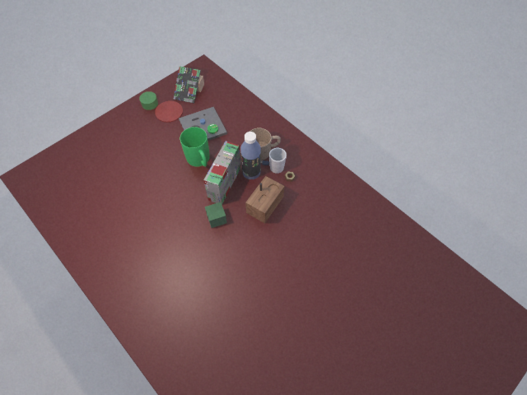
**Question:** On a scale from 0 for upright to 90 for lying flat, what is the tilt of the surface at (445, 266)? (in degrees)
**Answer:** approximately 90°

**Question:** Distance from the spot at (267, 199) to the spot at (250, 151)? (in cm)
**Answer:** approximately 13 centimetres

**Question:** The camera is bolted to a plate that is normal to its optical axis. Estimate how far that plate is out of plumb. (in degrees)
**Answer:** approximately 60°

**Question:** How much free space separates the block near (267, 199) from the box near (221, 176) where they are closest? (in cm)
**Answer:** approximately 7 centimetres

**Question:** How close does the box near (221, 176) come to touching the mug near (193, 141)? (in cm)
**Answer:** approximately 4 centimetres

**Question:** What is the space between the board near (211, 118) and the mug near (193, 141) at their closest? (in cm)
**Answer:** approximately 1 centimetre

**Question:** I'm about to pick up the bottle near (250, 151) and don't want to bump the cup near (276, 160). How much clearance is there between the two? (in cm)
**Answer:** approximately 3 centimetres

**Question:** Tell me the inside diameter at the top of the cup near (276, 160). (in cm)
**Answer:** approximately 4 centimetres

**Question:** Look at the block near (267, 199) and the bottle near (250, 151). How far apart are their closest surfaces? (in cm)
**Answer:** approximately 4 centimetres

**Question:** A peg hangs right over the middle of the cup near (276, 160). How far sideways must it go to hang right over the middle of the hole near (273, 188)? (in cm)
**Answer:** approximately 11 centimetres

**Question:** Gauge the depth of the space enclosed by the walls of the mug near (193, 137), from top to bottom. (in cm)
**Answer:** approximately 9 centimetres

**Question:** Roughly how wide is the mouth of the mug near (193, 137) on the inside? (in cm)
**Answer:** approximately 7 centimetres

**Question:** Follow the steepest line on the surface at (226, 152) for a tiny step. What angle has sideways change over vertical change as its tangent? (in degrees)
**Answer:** approximately 90°

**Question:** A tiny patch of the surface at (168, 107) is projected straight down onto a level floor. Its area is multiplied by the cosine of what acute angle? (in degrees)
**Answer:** approximately 0°

